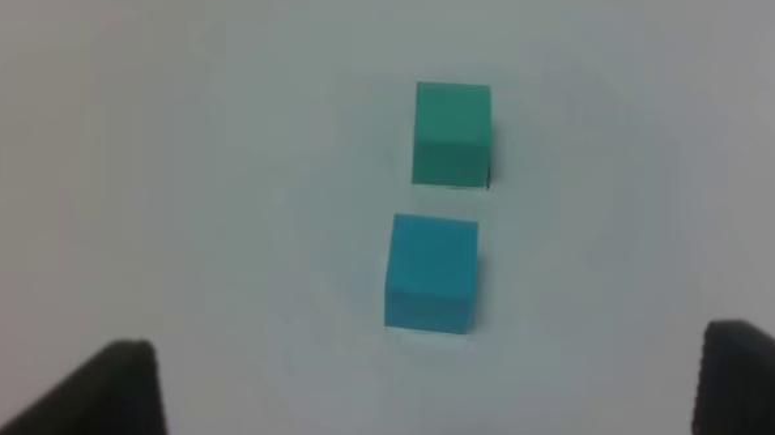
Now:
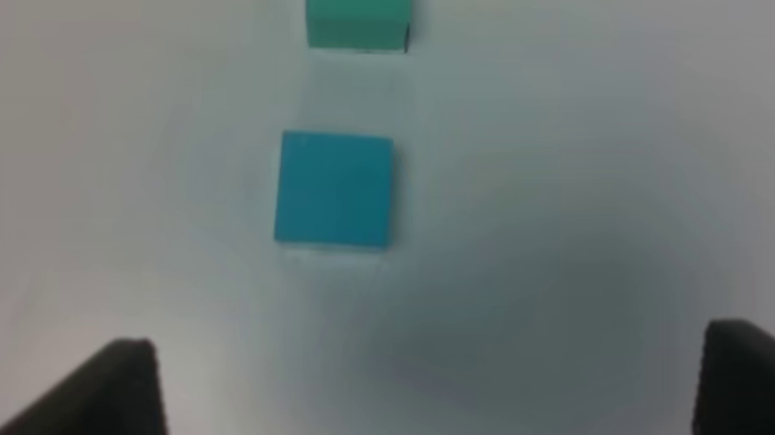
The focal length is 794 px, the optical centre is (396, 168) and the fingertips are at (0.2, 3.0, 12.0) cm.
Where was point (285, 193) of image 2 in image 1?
[395, 257]
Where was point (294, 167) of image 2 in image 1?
[403, 239]
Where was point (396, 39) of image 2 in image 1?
[480, 175]
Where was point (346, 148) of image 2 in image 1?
[443, 227]
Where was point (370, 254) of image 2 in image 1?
[460, 334]
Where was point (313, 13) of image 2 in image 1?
[418, 143]
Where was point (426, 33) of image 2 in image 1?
[504, 177]
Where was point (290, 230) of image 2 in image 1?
[398, 284]
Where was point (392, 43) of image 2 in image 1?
[477, 179]
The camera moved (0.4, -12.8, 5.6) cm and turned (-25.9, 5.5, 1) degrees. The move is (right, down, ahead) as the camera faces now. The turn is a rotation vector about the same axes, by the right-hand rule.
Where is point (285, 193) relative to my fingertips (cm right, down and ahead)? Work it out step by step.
Match in image 1: (395, 257)
Lens distortion: small
Corrected for the turn = (395, 257) rotated by (25.9, -5.5, -1) degrees = (313, -113)
Disparity in y = -113 − 193 = -306 px
Pixels from centre = -113 − 168 = -281 px
Depth = (focal length × move down − pixels from centre × move ahead) / disparity = (794 × (-12.8) − (-281) × 5.6) / (-306) = (-10163.2 − (-1573.6)) / (-306) = -8589.6 / (-306) = 28.1 cm
Right of the camera = (x − centre x) × depth / focal length = (285 − 396) × 28.1 / 794 = -3.9 cm
Down from the camera = (y − centre y) × depth / focal length = (193 − 168) × 28.1 / 794 = 0.9 cm
Offset = (right, down, depth) − fingertips = (-3.9, 0.9, 28.1) − (0.2, 3.0, 12.0) = (-4.1, -2.1, 16.1) cm
Between the fingers? no
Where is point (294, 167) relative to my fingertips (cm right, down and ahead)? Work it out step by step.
Match in image 1: (403, 239)
Lens distortion: small
Corrected for the turn = (403, 239) rotated by (25.9, -5.5, -1) degrees = (321, -134)
Disparity in y = -134 − 167 = -301 px
Pixels from centre = -134 − 168 = -302 px
Depth = (focal length × move down − pixels from centre × move ahead) / disparity = (794 × (-12.8) − (-302) × 5.6) / (-301) = (-10163.2 − (-1691.2)) / (-301) = -8472 / (-301) = 28.1 cm
Right of the camera = (x − centre x) × depth / focal length = (294 − 396) × 28.1 / 794 = -3.6 cm
Down from the camera = (y − centre y) × depth / focal length = (167 − 168) × 28.1 / 794 = 0.0 cm
Offset = (right, down, depth) − fingertips = (-3.6, 0.0, 28.1) − (0.2, 3.0, 12.0) = (-3.8, -3.0, 16.1) cm
Between the fingers? no
